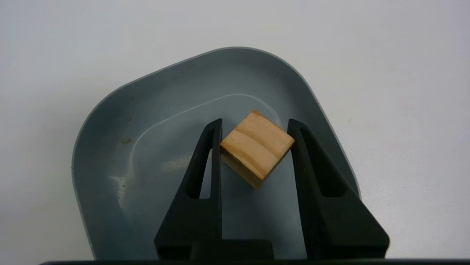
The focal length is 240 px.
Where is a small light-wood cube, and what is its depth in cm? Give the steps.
Location: (257, 144)
Opposite edges: (235, 171), (273, 123)
Span in the image = √((273 - 235)² + (171 - 123)²) = 61 px
True span ≈ 2.9 cm
Distance from the camera = focal length · true span / span in the image = 240 · 2.9 / 61 = 11.4 cm
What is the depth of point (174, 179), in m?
0.143
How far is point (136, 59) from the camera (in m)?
0.162
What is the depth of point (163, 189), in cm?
14.2
